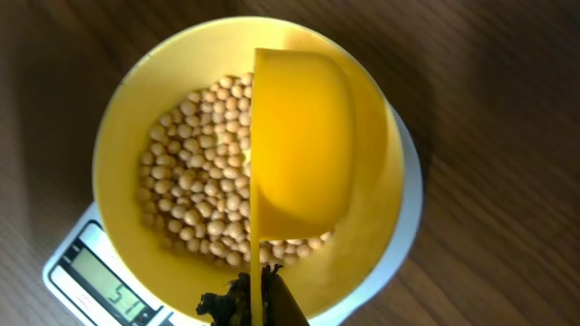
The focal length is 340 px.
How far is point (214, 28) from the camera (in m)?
0.13
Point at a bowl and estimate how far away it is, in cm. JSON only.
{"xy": [207, 52], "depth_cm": 14.3}
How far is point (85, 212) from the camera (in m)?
0.20
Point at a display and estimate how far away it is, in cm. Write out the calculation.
Location: (113, 290)
Opposite edges: (77, 256), (137, 313)
Apparent size = sqrt((137 - 77)^2 + (313 - 256)^2) = 83 px
True size ≈ 5.1 cm
Distance from the camera = focal length * true size / apparent size = 340 * 5.1 / 83 = 20.9 cm
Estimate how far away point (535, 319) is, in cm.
19.7
